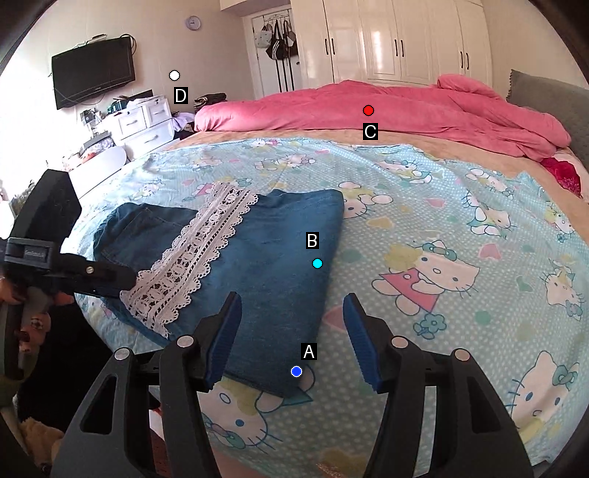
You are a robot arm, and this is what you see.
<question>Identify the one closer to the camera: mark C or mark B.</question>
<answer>Mark B</answer>
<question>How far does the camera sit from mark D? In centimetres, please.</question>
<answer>159.4cm</answer>
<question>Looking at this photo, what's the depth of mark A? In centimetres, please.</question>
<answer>13.2cm</answer>
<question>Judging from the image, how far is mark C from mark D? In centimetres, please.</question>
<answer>214.3cm</answer>
